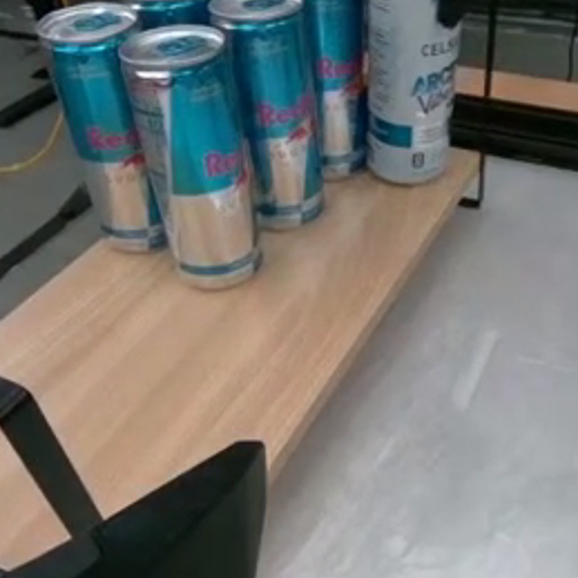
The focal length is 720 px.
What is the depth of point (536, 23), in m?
3.499
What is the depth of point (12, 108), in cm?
270.9
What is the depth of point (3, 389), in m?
0.181
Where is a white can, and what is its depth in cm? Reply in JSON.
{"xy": [413, 45], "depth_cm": 42.3}
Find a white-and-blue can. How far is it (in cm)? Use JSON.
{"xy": [81, 32], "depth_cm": 36.2}
